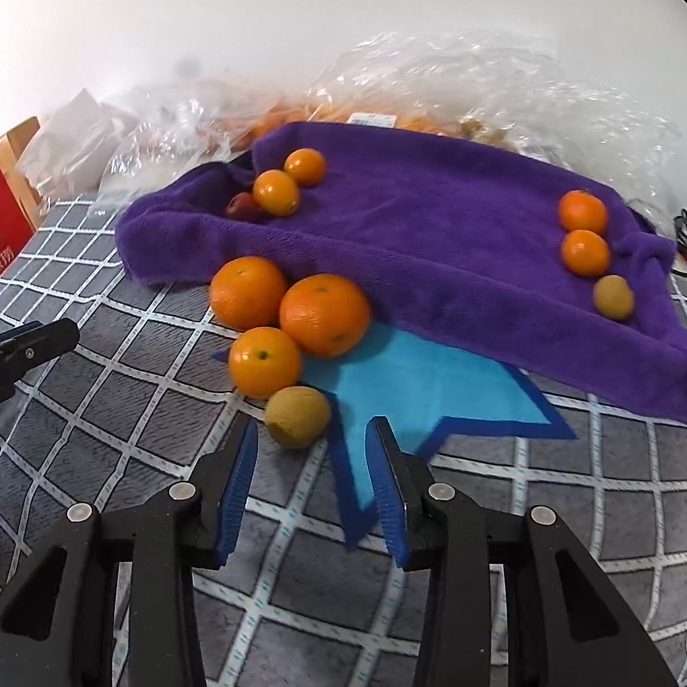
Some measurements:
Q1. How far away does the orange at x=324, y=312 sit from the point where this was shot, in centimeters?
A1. 14.4 centimeters or so.

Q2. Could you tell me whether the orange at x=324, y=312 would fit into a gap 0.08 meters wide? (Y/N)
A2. Y

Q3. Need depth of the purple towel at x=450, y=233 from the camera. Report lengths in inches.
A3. Somewhere near 8.3 inches.

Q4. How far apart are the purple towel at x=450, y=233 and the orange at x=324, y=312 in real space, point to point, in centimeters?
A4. Just about 12.4 centimeters.

